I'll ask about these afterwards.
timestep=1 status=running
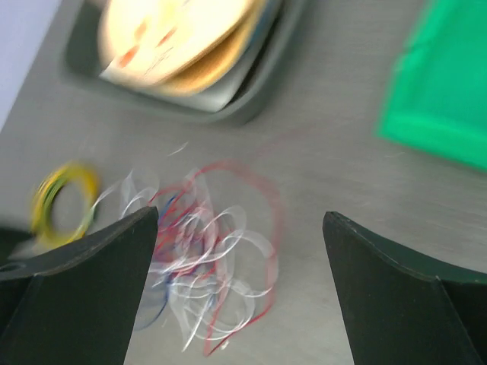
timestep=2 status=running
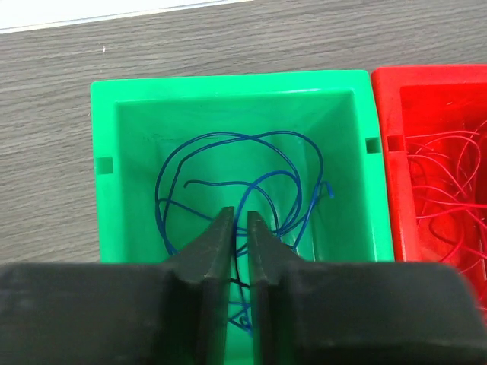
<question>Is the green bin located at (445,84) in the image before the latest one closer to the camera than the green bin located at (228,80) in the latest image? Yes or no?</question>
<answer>no</answer>
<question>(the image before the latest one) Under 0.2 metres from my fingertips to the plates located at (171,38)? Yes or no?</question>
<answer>no</answer>
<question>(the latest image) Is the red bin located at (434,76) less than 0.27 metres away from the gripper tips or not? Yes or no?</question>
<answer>yes</answer>
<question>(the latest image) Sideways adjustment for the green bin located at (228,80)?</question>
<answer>0.004 metres to the left</answer>
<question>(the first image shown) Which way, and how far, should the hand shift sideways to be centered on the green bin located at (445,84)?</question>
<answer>0.190 metres to the right</answer>
